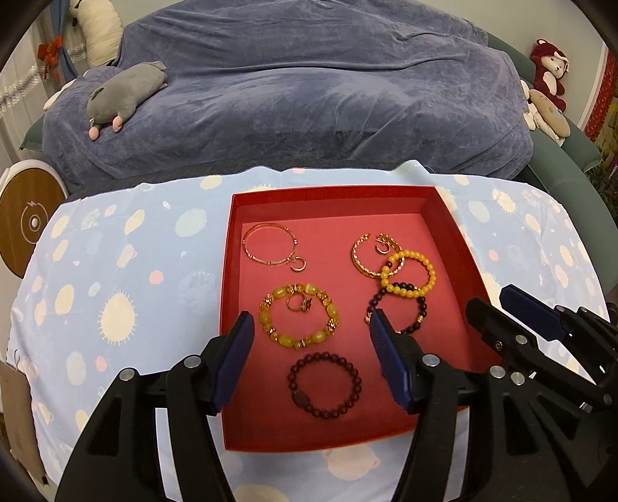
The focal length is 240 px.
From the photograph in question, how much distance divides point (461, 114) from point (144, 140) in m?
1.16

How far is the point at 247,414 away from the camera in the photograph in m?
0.17

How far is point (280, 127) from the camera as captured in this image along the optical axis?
66.9cm

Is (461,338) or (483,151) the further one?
(483,151)

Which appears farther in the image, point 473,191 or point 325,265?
point 473,191

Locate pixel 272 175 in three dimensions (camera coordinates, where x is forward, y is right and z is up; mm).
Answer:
(330, -52, 108)

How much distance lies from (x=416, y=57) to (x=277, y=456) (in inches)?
53.20

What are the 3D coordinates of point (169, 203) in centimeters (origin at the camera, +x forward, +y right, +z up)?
(30.4, -20.4, 6.9)

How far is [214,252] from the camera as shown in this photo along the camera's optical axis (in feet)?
0.86

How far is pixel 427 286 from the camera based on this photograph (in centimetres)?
23.1

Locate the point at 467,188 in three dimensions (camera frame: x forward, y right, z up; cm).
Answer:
(34.4, 27.7, 10.9)

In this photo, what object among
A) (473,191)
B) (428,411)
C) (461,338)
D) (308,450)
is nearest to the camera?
(428,411)

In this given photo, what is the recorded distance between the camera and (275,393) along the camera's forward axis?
0.590 ft

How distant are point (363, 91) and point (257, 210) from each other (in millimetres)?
676

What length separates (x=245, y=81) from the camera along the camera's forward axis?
714 mm

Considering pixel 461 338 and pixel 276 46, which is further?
pixel 276 46

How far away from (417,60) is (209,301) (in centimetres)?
123.5

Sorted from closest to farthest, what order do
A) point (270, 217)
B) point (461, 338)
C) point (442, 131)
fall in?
point (461, 338) → point (270, 217) → point (442, 131)

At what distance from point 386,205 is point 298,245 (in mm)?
119

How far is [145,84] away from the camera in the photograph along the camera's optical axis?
62.6 cm

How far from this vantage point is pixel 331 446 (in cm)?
12.1

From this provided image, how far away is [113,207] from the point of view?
0.30 m

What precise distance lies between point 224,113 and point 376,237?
0.64 m
